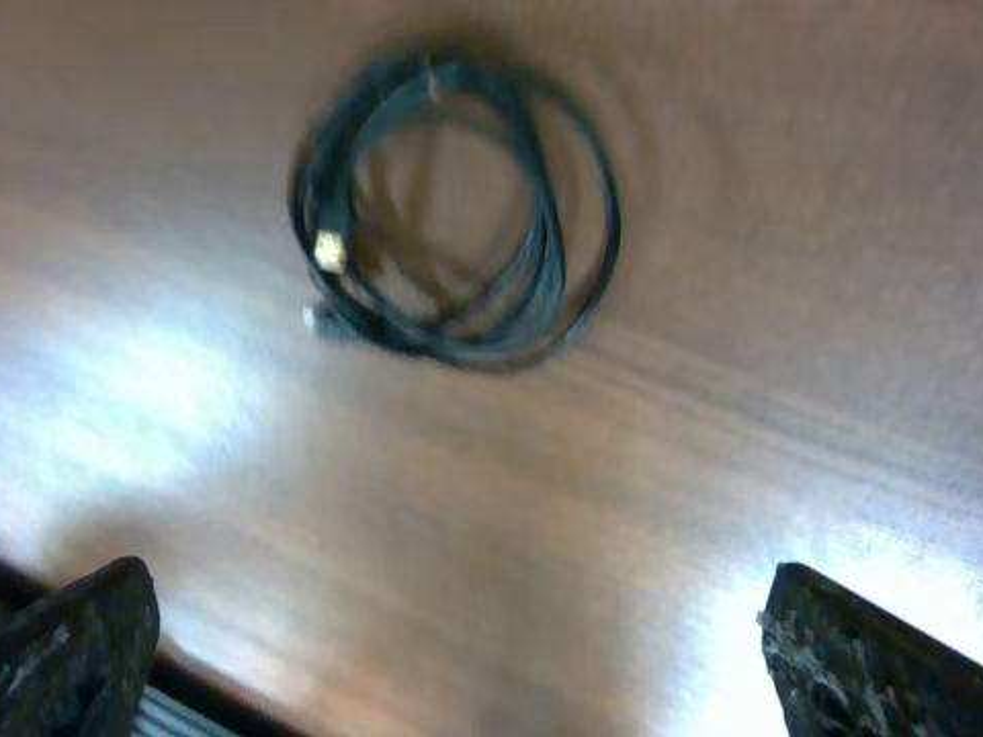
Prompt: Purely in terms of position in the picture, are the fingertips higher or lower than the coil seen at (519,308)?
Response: lower

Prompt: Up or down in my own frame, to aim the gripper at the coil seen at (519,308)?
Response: down

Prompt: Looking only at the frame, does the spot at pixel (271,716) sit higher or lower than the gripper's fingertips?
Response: lower

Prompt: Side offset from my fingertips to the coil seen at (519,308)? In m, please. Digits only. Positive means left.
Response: -0.025

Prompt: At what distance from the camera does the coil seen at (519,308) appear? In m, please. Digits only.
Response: 0.322

